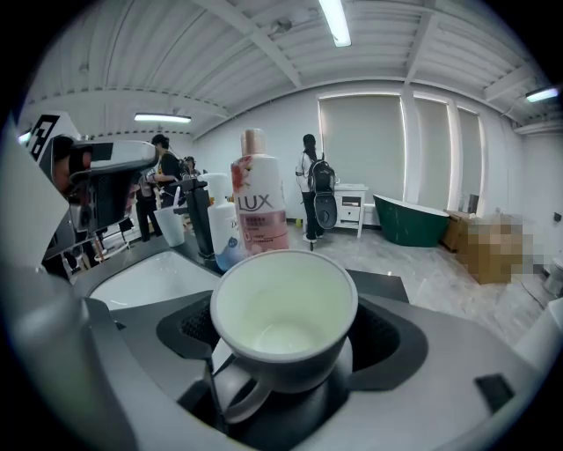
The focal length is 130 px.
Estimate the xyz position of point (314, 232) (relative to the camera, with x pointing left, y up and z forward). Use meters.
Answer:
(-0.496, -0.096, 2.171)

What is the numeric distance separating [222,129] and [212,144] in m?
0.643

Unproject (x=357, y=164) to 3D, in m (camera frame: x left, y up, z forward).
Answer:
(-1.500, 1.274, 2.395)

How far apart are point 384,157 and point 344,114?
1.203 m

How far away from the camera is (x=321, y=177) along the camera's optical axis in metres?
1.656

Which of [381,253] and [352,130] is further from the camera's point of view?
[352,130]

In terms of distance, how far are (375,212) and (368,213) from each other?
0.143 meters

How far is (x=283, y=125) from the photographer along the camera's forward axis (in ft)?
8.637

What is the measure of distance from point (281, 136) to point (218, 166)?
2.302 metres

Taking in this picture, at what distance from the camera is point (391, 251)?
169.4 centimetres

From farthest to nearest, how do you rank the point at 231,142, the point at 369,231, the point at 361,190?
the point at 231,142 → the point at 369,231 → the point at 361,190

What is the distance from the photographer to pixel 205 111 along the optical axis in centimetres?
230.5

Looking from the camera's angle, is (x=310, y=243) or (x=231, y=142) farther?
(x=231, y=142)

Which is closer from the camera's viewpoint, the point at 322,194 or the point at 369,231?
the point at 322,194

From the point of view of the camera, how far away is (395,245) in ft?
5.988

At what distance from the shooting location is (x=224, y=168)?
374.0 cm

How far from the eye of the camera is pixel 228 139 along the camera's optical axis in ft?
10.983

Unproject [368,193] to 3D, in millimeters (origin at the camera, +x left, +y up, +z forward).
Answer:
(-1757, 693, 2494)

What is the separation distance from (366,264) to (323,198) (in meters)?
1.038

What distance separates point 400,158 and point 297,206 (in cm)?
246.1

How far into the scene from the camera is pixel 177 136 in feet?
11.046

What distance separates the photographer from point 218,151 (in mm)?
3622

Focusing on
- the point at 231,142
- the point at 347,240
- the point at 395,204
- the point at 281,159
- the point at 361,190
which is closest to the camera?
the point at 395,204
